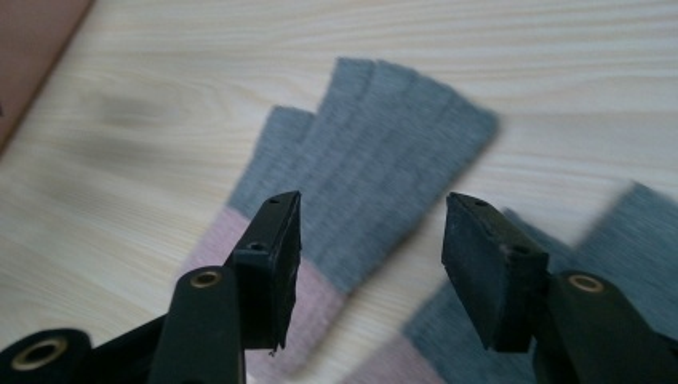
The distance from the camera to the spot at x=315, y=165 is 7 inches.
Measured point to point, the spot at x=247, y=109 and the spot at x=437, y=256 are 6 inches apart.
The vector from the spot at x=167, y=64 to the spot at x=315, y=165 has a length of 8 inches.
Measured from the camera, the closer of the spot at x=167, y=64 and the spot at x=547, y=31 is the spot at x=547, y=31.
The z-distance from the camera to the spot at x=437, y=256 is 6 inches.
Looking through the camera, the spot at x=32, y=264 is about 10 inches away.
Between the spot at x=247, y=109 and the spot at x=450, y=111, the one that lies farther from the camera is the spot at x=247, y=109.
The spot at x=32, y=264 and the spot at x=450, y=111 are 12 inches apart.
